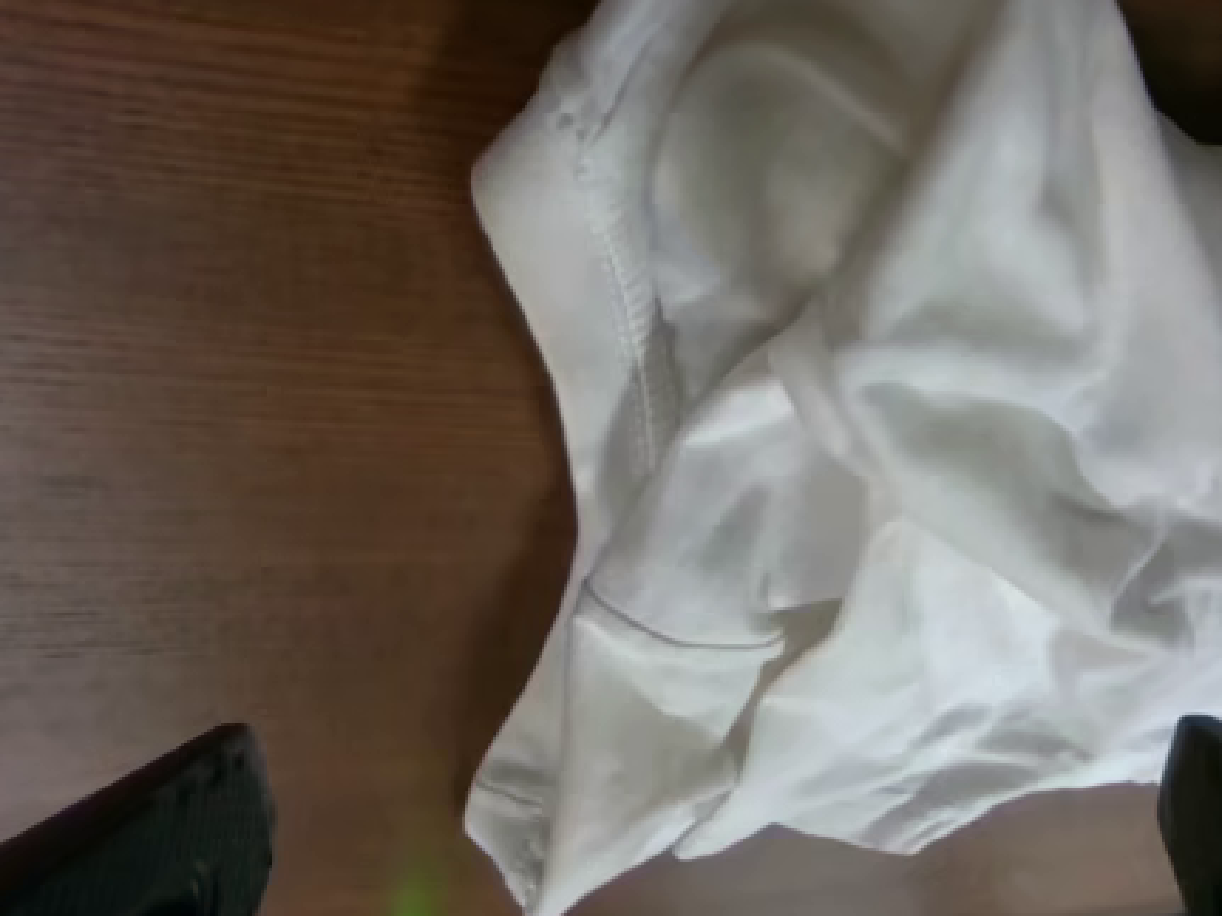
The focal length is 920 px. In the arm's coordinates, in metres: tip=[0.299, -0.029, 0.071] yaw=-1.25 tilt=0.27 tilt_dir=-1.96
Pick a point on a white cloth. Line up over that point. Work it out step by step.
White cloth: at (1056, 398)
Spot straight below the gripper: (631, 395)
Gap right in the image ≈ 0.067 m
Gap up in the image ≈ 0.002 m
Image right, in the arm's axes = (cos(yaw), sin(yaw)) = (cos(-1.25), sin(-1.25)) = (0.315, -0.949)
Image up, in the arm's axes = (-sin(yaw), cos(yaw)) = (0.949, 0.315)
Move = gap right × image right + gap up × image up = 0.067 × (0.315, -0.949) + 0.002 × (0.949, 0.315) = (0.023, -0.063) m
Target = tip + move = (0.299, -0.029) + (0.023, -0.063) = (0.322, -0.092) m
Distance to move = √(0.023² + (-0.063)²) = 0.067 m
Already lined up (within 0.02 m)? 0.067 ≥ 0.02, so no
